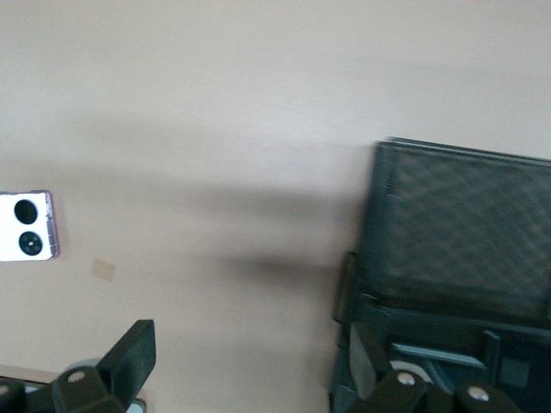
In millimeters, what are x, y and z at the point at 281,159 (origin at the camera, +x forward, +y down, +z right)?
(395, -57, 4)

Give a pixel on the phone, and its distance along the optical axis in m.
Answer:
[25, 227], 0.414 m

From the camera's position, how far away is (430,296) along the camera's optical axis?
15.75 inches

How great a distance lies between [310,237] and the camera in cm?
40.5

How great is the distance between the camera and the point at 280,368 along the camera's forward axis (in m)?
0.431

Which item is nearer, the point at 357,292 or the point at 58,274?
the point at 357,292

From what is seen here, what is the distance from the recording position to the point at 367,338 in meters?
0.131

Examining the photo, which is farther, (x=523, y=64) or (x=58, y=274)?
(x=58, y=274)

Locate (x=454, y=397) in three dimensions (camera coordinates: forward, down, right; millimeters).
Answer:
(102, 58, 54)

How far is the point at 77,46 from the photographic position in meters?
0.393

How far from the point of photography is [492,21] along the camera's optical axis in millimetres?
361

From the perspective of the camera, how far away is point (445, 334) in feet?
0.879

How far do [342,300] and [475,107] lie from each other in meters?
0.273

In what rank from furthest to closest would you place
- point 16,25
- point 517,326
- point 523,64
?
1. point 16,25
2. point 523,64
3. point 517,326

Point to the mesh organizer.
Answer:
(464, 249)

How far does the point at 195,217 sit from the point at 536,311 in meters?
0.426

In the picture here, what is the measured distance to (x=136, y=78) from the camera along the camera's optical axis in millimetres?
393

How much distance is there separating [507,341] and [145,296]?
393 mm

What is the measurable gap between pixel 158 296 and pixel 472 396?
398 mm
